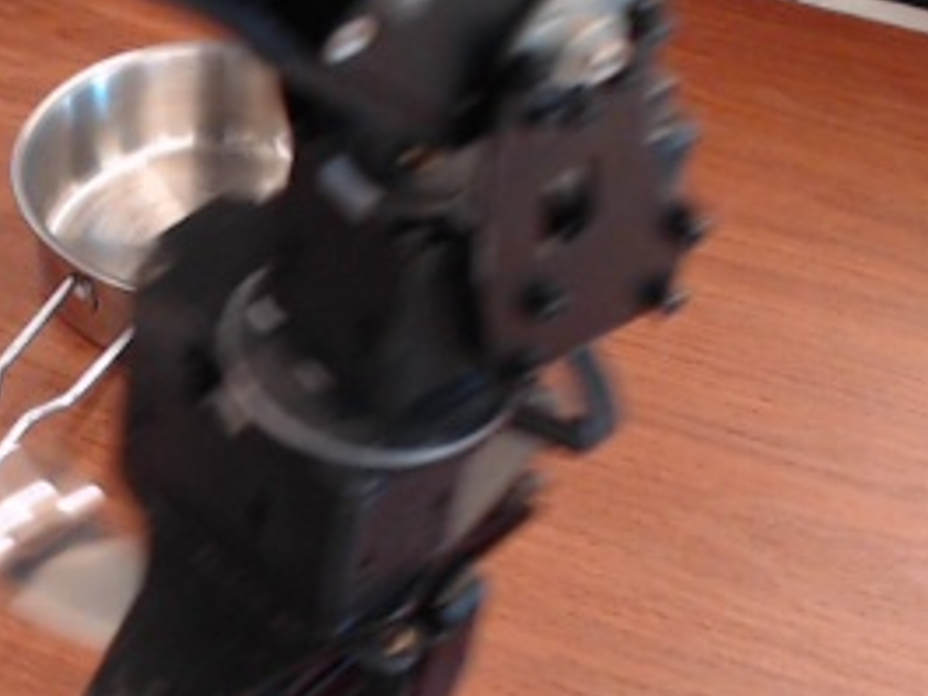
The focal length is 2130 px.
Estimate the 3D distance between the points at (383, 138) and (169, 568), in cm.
8.2
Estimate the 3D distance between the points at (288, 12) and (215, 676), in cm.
11.9
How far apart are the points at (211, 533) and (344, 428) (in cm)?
4.7
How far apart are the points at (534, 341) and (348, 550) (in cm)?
4.6
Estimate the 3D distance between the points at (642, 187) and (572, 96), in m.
0.029
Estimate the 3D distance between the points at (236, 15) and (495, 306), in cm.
6.6
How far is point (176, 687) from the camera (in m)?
0.299
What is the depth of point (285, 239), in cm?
27.2
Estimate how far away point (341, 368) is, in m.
0.275
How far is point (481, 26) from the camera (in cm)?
21.5
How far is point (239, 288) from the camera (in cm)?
29.1
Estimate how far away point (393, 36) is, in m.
0.207
